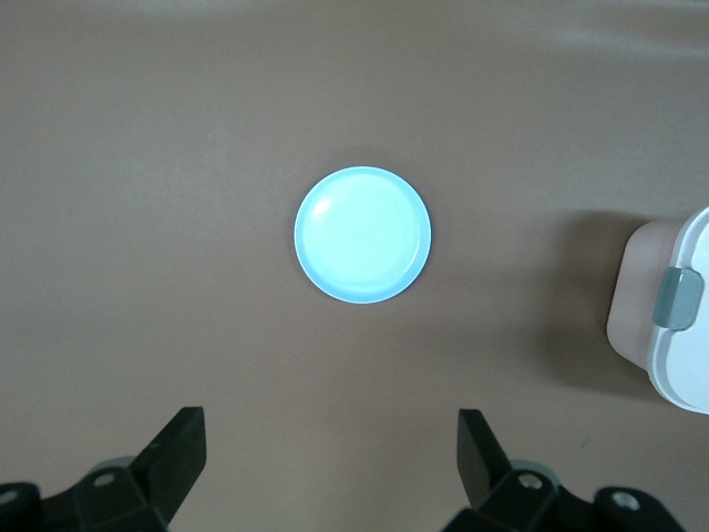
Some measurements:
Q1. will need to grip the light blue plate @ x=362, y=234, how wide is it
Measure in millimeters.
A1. 187 millimeters

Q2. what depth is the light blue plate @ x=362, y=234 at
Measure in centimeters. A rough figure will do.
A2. 60 centimeters

